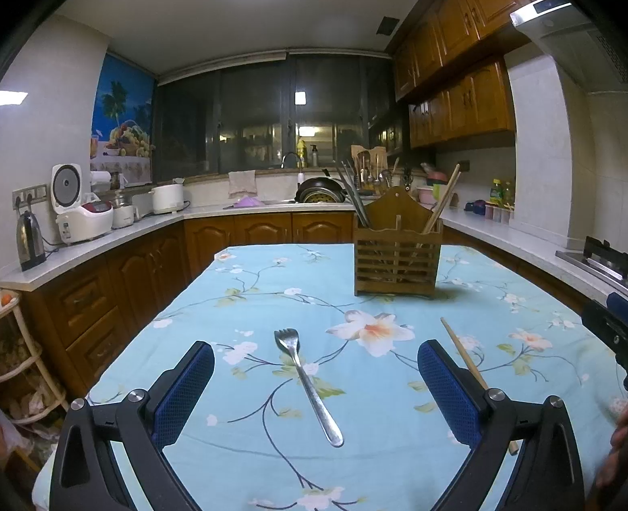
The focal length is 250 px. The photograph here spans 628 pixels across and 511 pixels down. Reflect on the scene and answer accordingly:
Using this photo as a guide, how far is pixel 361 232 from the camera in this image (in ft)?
1.294

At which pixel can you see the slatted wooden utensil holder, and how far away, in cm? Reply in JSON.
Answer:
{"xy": [397, 253], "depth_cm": 39.3}

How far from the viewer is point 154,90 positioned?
1631mm

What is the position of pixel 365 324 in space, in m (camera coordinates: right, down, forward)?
(0.071, 0.094, 0.332)

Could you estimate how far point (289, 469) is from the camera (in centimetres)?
13.7

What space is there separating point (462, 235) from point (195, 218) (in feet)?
5.033

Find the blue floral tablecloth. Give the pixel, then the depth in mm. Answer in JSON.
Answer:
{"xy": [248, 431], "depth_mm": 172}

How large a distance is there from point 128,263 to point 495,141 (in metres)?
2.147

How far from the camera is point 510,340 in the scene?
248mm

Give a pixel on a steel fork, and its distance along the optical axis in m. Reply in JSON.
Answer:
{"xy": [306, 384], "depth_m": 0.230}

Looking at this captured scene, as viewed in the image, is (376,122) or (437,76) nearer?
(437,76)

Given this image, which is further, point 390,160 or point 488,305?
point 390,160

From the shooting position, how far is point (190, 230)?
1521 mm

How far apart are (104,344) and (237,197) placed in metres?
1.531

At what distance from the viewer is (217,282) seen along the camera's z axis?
51.3 cm

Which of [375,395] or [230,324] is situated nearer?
[375,395]

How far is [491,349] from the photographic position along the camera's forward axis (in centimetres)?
24.1

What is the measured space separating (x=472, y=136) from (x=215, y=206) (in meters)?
1.926

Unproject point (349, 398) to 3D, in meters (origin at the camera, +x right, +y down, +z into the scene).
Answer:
(0.033, 0.134, 0.208)

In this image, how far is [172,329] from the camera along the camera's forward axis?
13.12 inches
